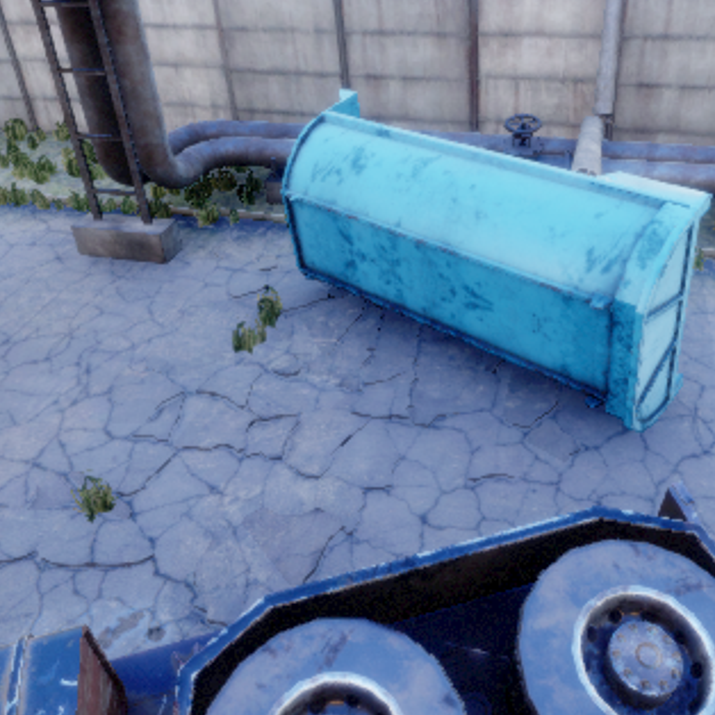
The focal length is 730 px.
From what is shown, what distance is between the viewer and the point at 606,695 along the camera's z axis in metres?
3.77

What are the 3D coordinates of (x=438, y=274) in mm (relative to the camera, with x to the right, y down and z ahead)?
(1056, -1089, 9150)

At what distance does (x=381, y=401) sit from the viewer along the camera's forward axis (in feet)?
31.2

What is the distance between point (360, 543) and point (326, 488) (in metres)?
0.84

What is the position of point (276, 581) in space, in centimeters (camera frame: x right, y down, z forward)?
(-75, 216, 762)

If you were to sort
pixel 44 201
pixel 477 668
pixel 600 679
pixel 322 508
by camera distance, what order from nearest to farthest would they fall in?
pixel 600 679
pixel 477 668
pixel 322 508
pixel 44 201

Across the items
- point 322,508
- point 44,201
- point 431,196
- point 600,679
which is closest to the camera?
point 600,679

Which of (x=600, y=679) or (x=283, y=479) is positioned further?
(x=283, y=479)

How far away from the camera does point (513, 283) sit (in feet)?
27.3

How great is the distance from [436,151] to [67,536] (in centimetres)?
623

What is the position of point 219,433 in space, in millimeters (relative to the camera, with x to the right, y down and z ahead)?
(-1644, 877, 9341)

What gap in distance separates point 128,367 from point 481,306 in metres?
5.04

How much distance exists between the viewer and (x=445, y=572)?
14.1 feet

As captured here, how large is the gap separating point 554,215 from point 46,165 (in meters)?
13.0

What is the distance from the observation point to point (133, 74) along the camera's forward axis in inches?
467

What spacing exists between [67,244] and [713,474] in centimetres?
1162

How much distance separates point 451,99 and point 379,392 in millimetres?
8398

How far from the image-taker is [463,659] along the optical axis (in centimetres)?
438

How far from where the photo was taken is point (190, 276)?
12.7 meters

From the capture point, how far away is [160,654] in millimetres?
4557

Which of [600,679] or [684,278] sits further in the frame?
[684,278]

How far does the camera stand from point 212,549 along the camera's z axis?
7930mm

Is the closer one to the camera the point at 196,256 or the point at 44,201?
the point at 196,256
